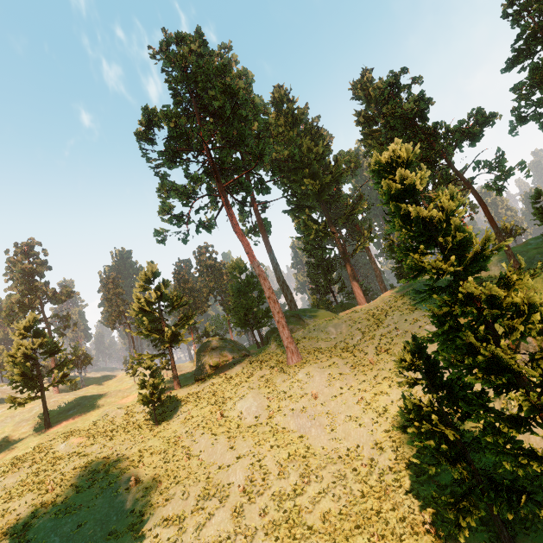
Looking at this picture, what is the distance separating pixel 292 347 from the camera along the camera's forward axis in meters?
29.8

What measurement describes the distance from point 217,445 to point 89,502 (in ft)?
29.1

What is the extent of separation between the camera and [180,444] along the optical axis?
2296cm

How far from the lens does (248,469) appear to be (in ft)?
62.3

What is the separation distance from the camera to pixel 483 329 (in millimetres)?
9134

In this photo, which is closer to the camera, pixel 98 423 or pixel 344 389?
pixel 344 389

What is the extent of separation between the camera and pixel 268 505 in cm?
1671

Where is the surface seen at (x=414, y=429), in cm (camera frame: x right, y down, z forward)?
(603, 662, 1162)

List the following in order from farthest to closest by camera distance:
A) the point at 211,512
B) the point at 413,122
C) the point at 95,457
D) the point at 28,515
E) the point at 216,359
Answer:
the point at 216,359
the point at 413,122
the point at 95,457
the point at 28,515
the point at 211,512

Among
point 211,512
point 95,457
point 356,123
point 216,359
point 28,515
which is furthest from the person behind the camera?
point 356,123

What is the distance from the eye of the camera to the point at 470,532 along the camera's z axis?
12341 mm

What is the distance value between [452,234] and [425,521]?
14.1m

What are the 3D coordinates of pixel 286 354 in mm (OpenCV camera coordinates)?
(1784, 9856, 33021)

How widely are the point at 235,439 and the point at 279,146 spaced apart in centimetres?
4478

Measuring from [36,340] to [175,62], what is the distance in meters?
39.8

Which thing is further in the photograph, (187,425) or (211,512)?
(187,425)

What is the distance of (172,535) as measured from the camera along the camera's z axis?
15867 millimetres

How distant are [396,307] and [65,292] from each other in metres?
66.2

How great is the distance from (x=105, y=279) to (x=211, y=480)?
62.9m

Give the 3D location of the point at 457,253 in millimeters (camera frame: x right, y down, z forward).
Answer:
(7737, -763, 11422)

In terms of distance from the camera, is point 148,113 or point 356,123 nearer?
point 148,113

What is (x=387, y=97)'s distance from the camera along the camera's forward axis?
92.4 ft

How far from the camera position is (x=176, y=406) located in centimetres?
2980
